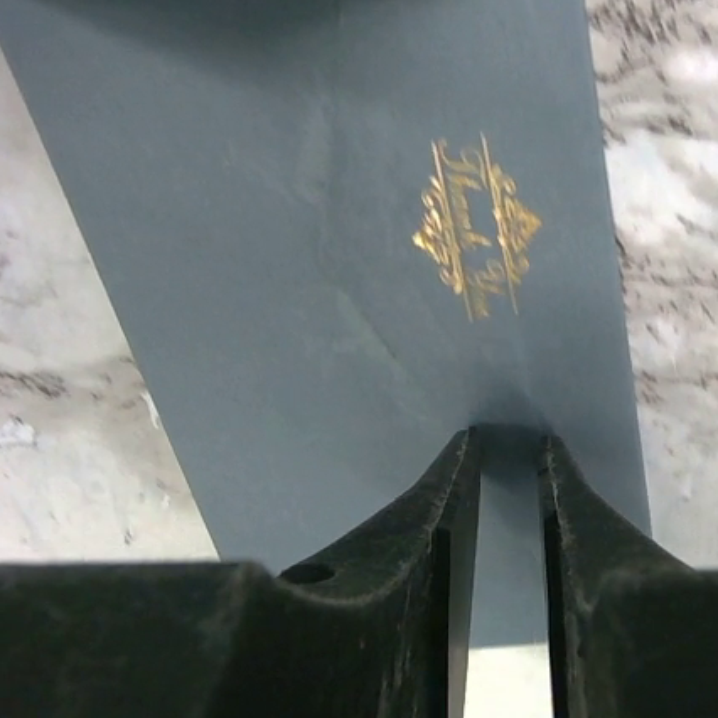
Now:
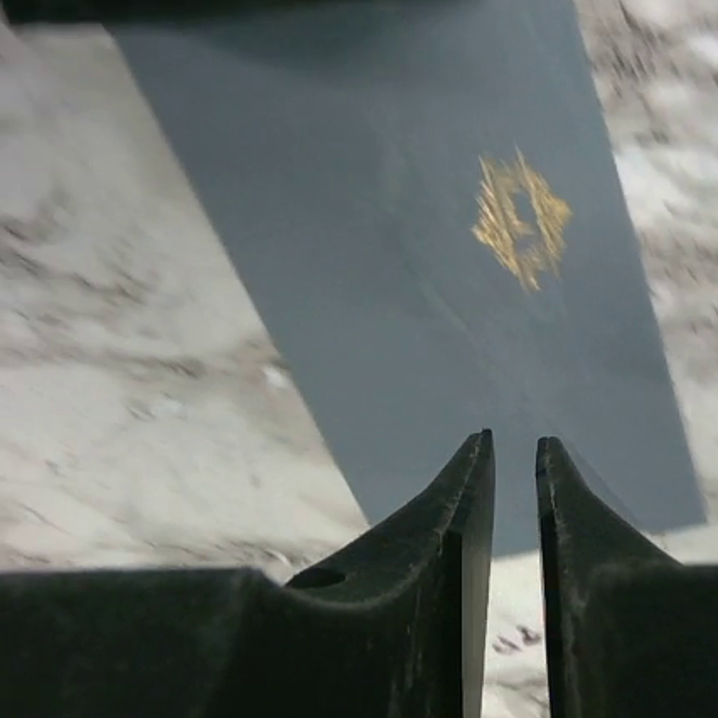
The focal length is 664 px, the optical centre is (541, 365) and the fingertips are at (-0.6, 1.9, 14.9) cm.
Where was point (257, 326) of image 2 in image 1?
[122, 333]
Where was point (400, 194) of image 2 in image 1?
[324, 179]
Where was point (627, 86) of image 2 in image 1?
[640, 52]
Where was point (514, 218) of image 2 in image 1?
[466, 222]
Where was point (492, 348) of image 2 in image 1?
[423, 392]
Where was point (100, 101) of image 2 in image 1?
out of view
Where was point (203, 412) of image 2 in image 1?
[61, 442]
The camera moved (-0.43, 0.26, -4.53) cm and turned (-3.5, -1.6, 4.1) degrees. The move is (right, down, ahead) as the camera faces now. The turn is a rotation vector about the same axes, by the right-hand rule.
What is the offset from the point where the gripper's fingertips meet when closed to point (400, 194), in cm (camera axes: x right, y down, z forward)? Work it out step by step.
In image 1: (324, 179)
Lens distortion: small
With the camera's turn undone = (324, 179) rotated by (3.5, 1.6, -4.1) degrees = (326, 152)
Parallax in x = 326 - 400 = -74 px
Pixels from centre = 326 - 541 = -215 px
Depth = (focal length * move right - pixels from centre * move ahead) / parallax = (664 * (-0.43) - (-215) * (-4.53)) / (-74) = (-285.52 - 973.95) / (-74) = -1259.47 / (-74) = 17.0 cm
Right of the camera = (x - centre x) * depth / focal length = (400 - 541) * 17.0 / 664 = -3.6 cm
Down from the camera = (y - centre y) * depth / focal length = (194 - 365) * 17.0 / 664 = -4.4 cm
Offset = (right, down, depth) - fingertips = (-3.6, -4.4, 17.0) - (-0.6, 1.9, 14.9) = (-3.0, -6.3, 2.1) cm
Between the fingers? no
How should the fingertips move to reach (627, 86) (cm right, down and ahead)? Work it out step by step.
In image 1: (640, 52)
Lens distortion: small
With the camera's turn undone = (640, 52) rotated by (3.5, 1.6, -4.1) degrees = (638, -8)
Parallax in y = -8 - 86 = -94 px
Pixels from centre = -8 - 365 = -373 px
Depth = (focal length * move down - pixels from centre * move ahead) / parallax = (664 * 0.26 - (-373) * (-4.53)) / (-94) = (172.64 - 1689.69) / (-94) = -1517.05 / (-94) = 16.1 cm
Right of the camera = (x - centre x) * depth / focal length = (627 - 541) * 16.1 / 664 = 2.1 cm
Down from the camera = (y - centre y) * depth / focal length = (86 - 365) * 16.1 / 664 = -6.8 cm
Offset = (right, down, depth) - fingertips = (2.1, -6.8, 16.1) - (-0.6, 1.9, 14.9) = (2.7, -8.7, 1.2) cm
Between the fingers? no
